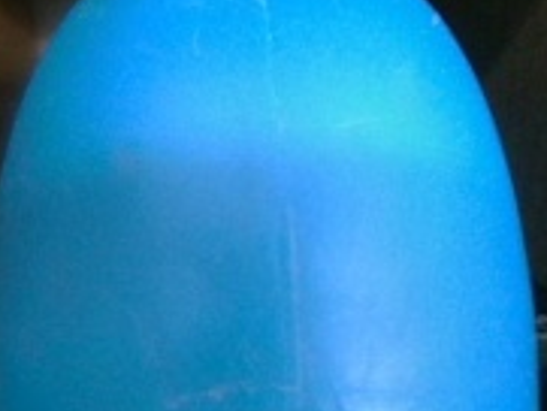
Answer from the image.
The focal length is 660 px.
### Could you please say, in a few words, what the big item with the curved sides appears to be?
Possibly a blue plastic bottle

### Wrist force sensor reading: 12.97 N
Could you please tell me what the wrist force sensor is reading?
The wrist force sensor is reading 12.97 N.

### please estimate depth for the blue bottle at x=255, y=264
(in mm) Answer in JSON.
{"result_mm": 68}

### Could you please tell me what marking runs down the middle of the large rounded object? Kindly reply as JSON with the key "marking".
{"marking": "thin pale vertical line"}

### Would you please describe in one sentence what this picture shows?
The picture is a blurry close-up of a smooth, blue, rounded object that looks like plastic, set against a dark background.

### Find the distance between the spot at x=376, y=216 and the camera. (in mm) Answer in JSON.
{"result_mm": 72}

